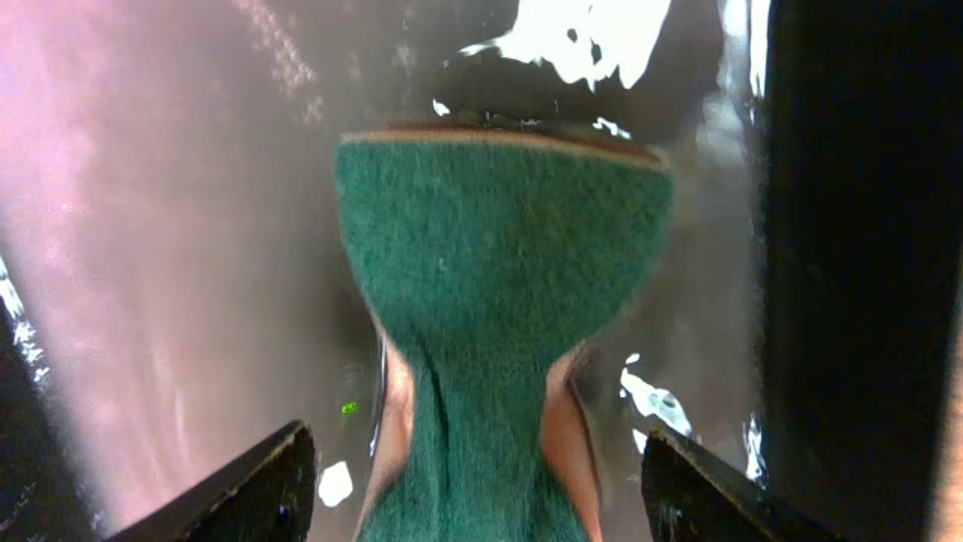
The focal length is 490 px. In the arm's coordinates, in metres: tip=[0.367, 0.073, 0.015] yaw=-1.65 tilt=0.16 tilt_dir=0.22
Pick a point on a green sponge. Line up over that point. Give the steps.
Green sponge: pixel (503, 225)
Spot straight below the gripper: (476, 448)
Offset right in the picture ~ 0.004 m
Offset up in the picture ~ 0.044 m
Picture right, in the arm's axes = (cos(yaw), sin(yaw)) = (cos(-1.65), sin(-1.65)) = (-0.079, -0.997)
Picture up, in the arm's axes = (-sin(yaw), cos(yaw)) = (0.997, -0.079)
Move = offset right * picture right + offset up * picture up = 0.004 * (-0.079, -0.997) + 0.044 * (0.997, -0.079) = (0.044, -0.007) m
New position = tip + move = (0.367, 0.073) + (0.044, -0.007) = (0.411, 0.066) m
Distance to move = sqrt(0.044**2 + (-0.007)**2) = 0.045 m
Lined up already (within 0.02 m)? 0.045 >= 0.02, so no
